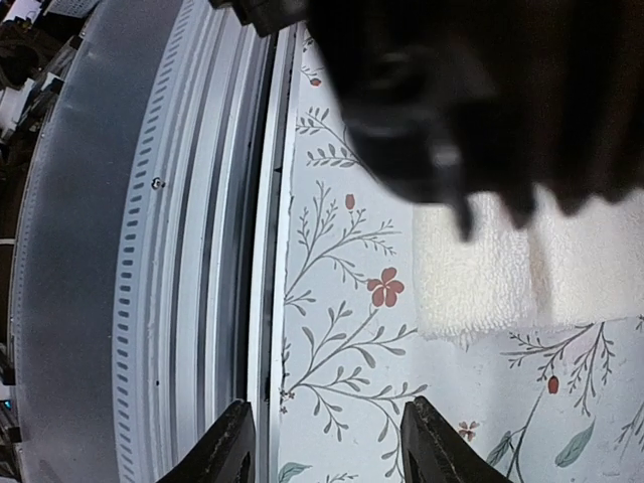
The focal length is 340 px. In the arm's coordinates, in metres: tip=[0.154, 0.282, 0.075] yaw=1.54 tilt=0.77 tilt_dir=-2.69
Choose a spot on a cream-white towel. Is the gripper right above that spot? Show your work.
Cream-white towel: pixel (510, 266)
Spot straight below the gripper: (387, 374)
Gap right in the image ≈ 0.056 m
Gap up in the image ≈ 0.042 m
Image right, in the arm's axes = (cos(yaw), sin(yaw)) = (cos(1.54), sin(1.54)) = (0.031, 1.000)
Image up, in the arm's axes = (-sin(yaw), cos(yaw)) = (-1.000, 0.031)
Move = gap right · image right + gap up · image up = 0.056 · (0.031, 1.000) + 0.042 · (-1.000, 0.031) = (-0.040, 0.057) m
Goal = tip + move = (0.154, 0.282) + (-0.040, 0.057) = (0.114, 0.339) m
Length of the move = √((-0.040)² + 0.057²) = 0.070 m
Lined up (within 0.02 m)? 0.070 ≥ 0.02, so no
